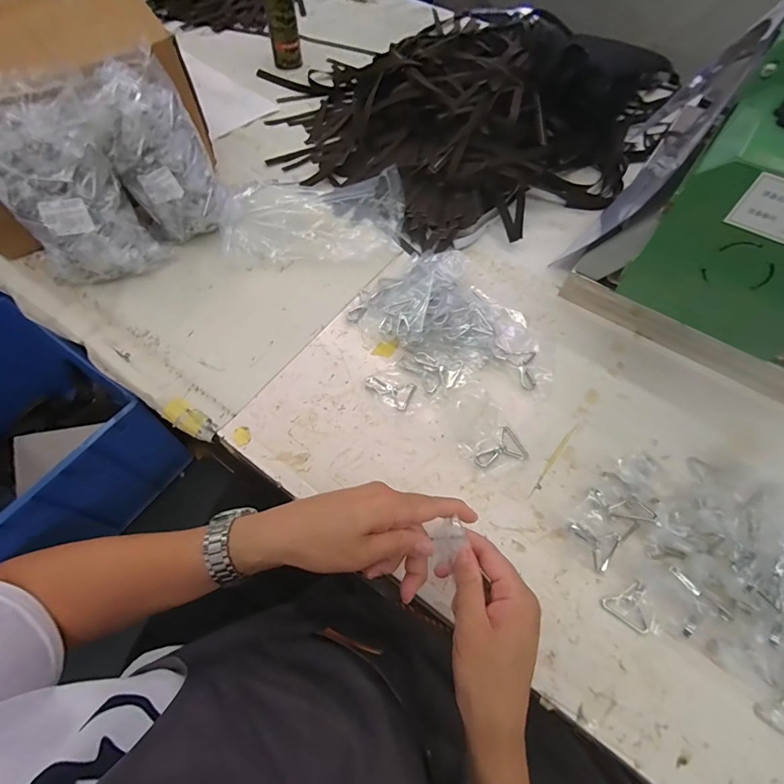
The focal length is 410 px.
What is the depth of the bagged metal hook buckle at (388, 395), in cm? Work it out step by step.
Edge pixels: (365, 384), (415, 394)
Real size: about 6.7 cm
Apparent size = sqrt((415 - 365)^2 + (394 - 384)^2) = 51 px
Depth = focal length * real size / apparent size = 410 * 6.7 / 51 = 53.9 cm
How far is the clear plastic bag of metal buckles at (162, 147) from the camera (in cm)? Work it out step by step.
Edge pixels: (110, 57), (199, 235)
Real size: about 29.2 cm
Apparent size = sqrt((199 - 110)^2 + (235 - 57)^2) = 199 px
Depth = focal length * real size / apparent size = 410 * 29.2 / 199 = 60.2 cm
